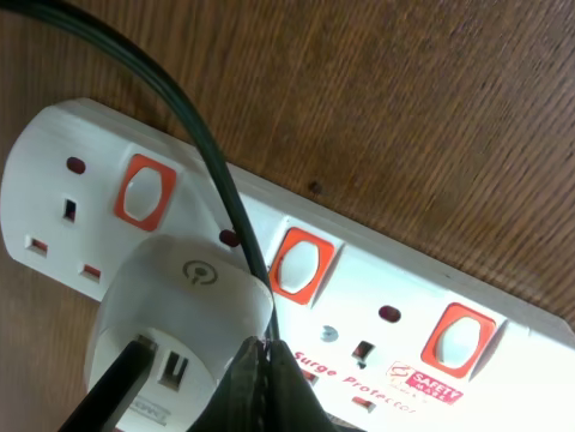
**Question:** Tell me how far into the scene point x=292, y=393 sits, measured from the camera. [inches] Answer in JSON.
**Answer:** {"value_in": 2.6}

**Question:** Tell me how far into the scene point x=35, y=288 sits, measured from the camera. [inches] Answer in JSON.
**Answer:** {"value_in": 7.5}

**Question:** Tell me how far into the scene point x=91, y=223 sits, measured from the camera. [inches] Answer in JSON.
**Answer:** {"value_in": 5.0}

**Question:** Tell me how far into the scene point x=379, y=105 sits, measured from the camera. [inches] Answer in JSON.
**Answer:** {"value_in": 4.8}

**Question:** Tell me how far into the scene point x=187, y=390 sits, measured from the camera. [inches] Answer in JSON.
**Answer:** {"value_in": 4.1}

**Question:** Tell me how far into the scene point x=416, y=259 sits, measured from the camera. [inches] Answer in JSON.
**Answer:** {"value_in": 5.0}

